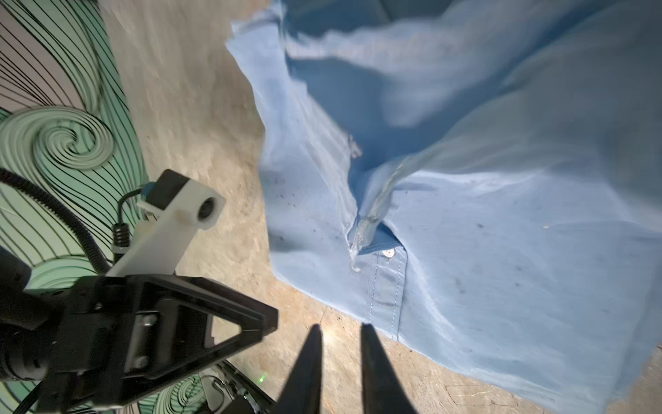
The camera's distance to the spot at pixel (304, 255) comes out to 222 mm.
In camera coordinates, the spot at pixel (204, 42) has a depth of 290 mm.
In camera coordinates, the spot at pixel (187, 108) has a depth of 355 mm.
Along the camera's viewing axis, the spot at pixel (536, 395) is 143 mm out.
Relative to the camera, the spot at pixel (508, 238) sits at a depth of 125 mm.
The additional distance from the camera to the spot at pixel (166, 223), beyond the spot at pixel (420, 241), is 24 mm.
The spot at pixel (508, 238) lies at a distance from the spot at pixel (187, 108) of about 426 mm.
